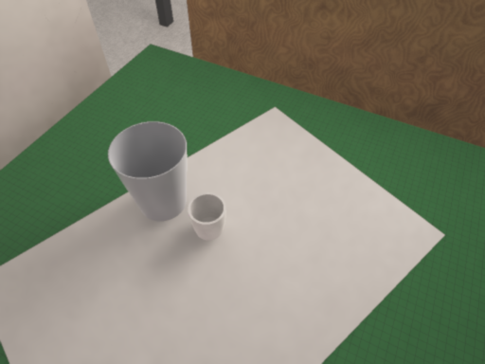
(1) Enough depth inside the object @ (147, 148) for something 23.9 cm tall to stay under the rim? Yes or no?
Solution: no
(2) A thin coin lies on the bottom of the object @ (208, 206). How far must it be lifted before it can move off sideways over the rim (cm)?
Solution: 4.9
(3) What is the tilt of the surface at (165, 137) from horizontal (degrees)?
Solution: 84
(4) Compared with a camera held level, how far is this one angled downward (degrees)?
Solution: 52
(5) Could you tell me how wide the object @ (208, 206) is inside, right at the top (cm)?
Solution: 4.3
